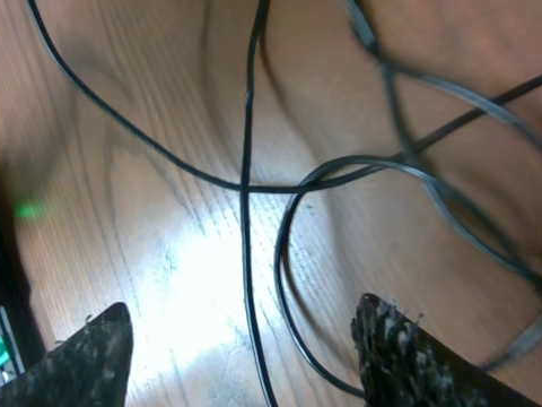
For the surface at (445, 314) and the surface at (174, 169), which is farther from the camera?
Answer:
The surface at (174, 169)
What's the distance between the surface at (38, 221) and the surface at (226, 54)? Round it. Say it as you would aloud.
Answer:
Twenty-three centimetres
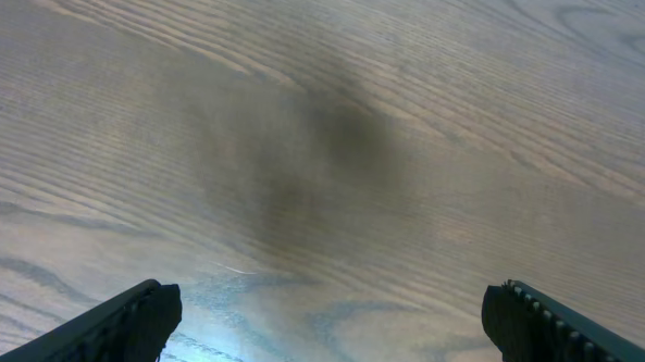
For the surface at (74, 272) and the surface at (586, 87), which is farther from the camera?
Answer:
The surface at (586, 87)
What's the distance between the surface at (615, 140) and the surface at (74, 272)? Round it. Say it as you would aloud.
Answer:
Sixty centimetres
